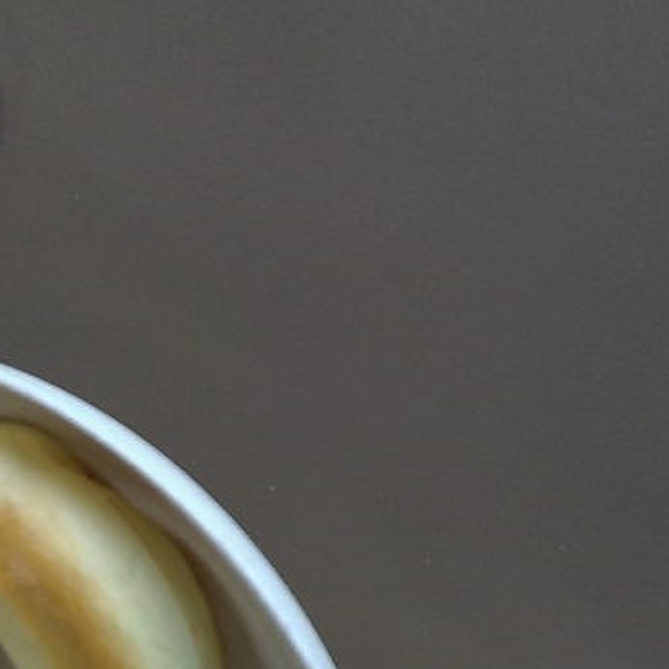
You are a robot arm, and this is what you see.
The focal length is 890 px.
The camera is 0.30 m above the table.
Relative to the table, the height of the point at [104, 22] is 0.00 m.
